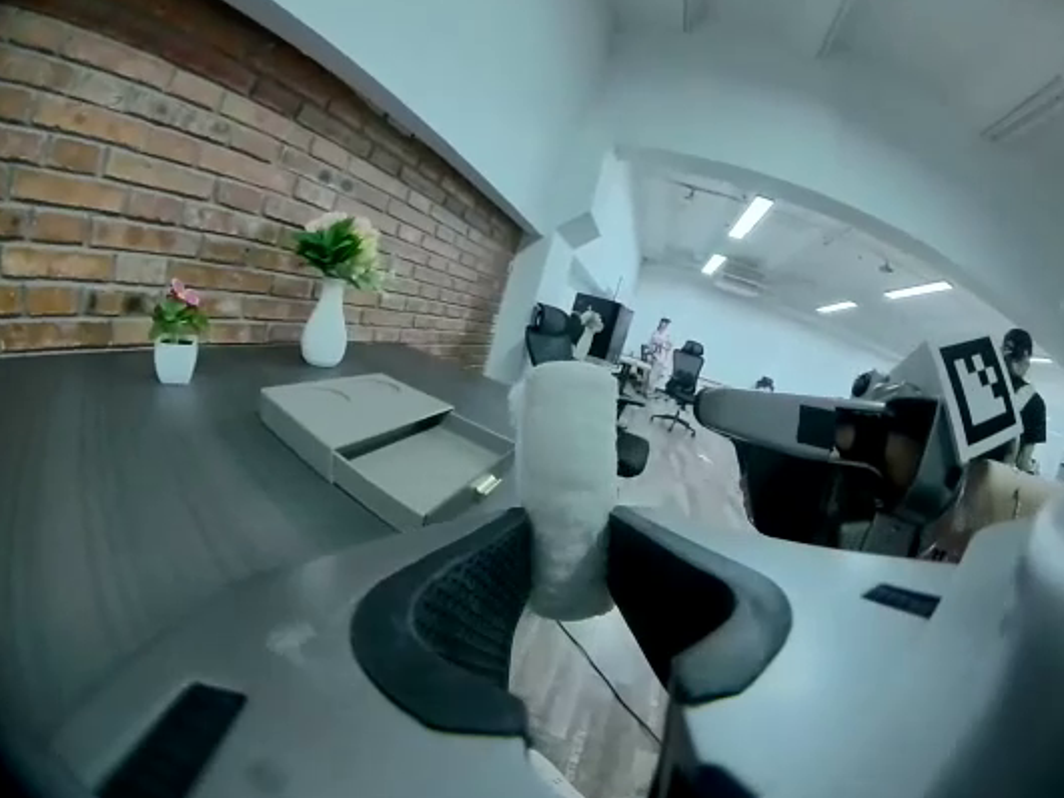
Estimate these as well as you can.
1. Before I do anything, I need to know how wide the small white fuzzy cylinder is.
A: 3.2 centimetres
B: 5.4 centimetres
A
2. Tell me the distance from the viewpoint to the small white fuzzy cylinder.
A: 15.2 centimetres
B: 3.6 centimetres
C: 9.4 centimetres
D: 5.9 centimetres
C
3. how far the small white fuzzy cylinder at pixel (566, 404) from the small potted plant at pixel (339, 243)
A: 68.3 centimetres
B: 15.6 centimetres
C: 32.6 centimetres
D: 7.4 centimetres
A
